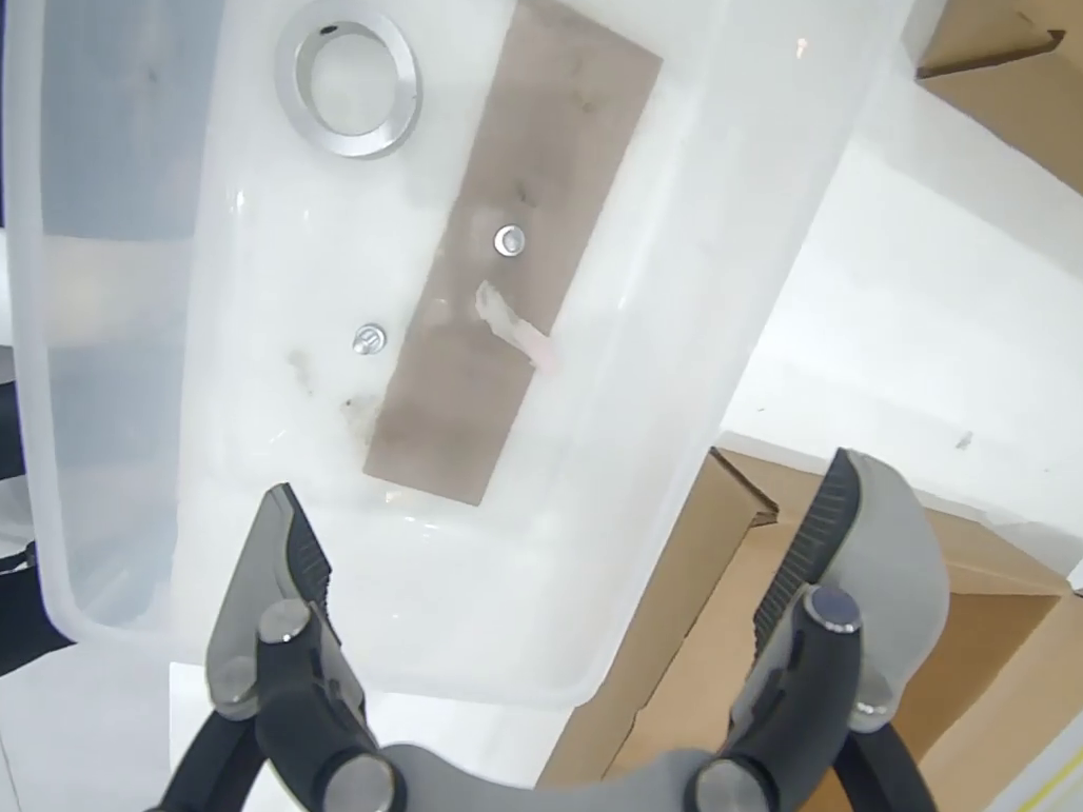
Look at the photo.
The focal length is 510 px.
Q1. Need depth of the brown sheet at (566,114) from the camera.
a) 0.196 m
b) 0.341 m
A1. a) 0.196 m

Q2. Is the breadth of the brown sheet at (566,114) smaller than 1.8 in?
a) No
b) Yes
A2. a) No

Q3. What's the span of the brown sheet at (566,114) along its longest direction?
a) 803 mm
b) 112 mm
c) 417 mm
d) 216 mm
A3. d) 216 mm

